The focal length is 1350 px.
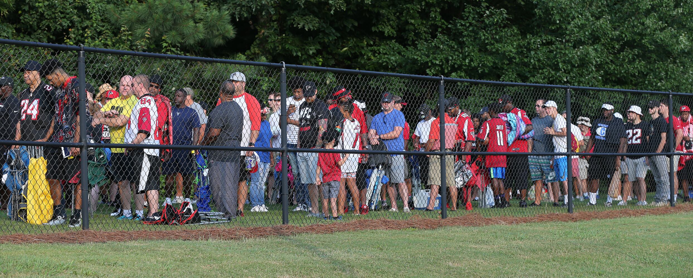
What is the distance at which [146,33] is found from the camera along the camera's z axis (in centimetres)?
2991

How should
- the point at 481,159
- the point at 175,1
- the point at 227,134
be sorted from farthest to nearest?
1. the point at 175,1
2. the point at 481,159
3. the point at 227,134

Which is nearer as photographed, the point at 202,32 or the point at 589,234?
the point at 589,234

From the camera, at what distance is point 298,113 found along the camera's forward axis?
62.0 feet

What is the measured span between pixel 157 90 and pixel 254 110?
4.28 ft

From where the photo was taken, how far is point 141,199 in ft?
53.7

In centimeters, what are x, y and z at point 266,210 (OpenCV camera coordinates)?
(-120, 107, 2012)

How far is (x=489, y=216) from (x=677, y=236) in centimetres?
339

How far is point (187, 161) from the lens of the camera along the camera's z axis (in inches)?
717

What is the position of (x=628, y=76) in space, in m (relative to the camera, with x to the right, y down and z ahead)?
(7.48, -1.66, 35.78)

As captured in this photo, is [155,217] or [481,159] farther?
[481,159]

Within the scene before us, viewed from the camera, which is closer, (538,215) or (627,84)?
(538,215)

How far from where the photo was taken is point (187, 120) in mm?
18031

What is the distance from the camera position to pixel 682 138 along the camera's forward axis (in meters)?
23.6

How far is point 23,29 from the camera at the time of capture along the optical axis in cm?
3337

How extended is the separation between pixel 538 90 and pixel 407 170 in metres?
14.0

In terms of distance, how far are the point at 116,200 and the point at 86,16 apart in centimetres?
1574

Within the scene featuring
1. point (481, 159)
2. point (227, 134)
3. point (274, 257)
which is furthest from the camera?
point (481, 159)

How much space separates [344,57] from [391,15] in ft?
6.89

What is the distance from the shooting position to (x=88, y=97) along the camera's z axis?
15578 mm

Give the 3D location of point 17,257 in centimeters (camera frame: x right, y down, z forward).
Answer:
(-246, 89, 1006)

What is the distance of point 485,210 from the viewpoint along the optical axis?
20.2 metres

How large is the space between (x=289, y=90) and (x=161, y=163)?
609cm
